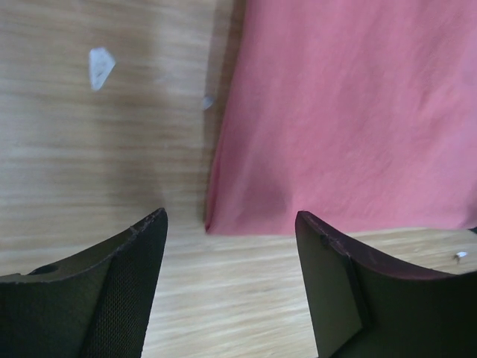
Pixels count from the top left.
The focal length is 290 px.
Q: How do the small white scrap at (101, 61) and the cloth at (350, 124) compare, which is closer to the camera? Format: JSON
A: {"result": "small white scrap"}
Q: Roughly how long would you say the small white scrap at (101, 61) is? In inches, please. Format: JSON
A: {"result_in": 0.6}
